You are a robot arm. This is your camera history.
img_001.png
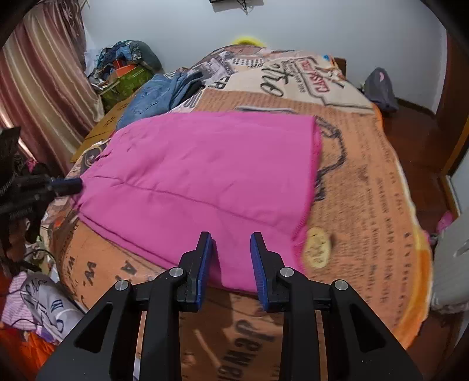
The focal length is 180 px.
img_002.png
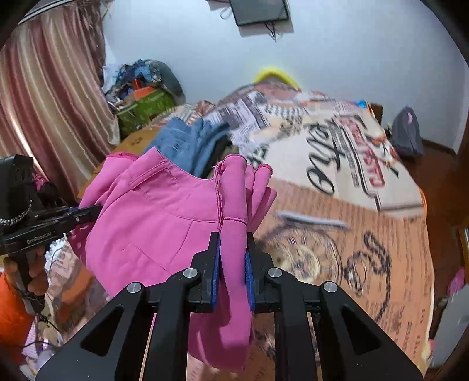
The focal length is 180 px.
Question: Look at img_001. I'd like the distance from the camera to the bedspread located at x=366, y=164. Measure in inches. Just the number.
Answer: 9

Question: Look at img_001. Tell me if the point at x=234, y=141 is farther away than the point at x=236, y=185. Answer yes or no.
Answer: yes

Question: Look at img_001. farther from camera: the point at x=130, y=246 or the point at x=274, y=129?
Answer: point at x=274, y=129

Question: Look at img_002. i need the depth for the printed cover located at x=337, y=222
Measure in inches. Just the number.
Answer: 10

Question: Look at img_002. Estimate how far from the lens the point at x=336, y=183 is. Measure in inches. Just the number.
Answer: 11

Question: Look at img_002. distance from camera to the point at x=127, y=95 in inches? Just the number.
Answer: 52

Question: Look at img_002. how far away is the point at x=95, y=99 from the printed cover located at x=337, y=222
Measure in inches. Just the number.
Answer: 79

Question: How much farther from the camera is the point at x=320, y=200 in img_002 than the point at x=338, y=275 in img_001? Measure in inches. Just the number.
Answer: 6

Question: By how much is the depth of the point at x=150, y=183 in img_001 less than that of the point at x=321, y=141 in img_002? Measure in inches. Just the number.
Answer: 7

